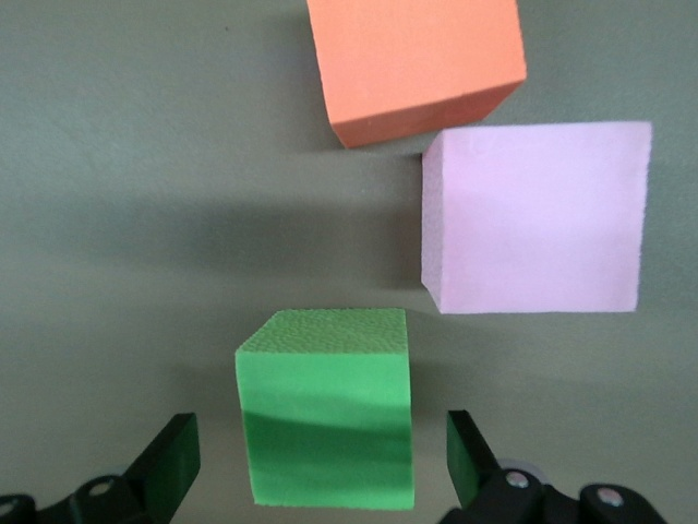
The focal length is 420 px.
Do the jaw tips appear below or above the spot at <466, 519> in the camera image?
above
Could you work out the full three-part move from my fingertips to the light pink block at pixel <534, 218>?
6.8 centimetres right, 7.7 centimetres up, 2.4 centimetres back
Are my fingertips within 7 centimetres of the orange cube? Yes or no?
no
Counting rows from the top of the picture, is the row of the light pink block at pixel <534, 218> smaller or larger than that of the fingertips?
smaller
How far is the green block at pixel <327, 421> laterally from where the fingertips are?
0.3 centimetres right
